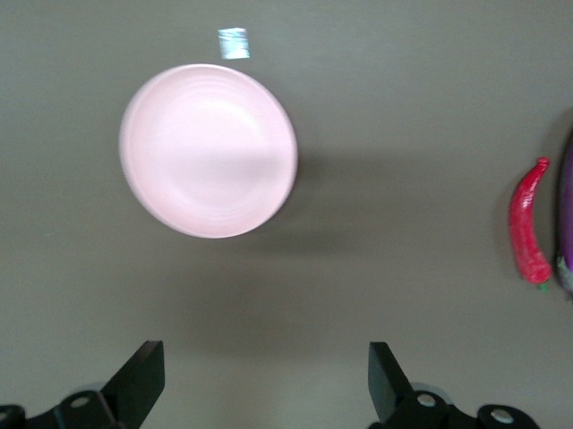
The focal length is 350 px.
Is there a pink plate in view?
yes

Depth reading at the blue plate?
no blue plate in view

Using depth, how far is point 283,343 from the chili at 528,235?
358mm

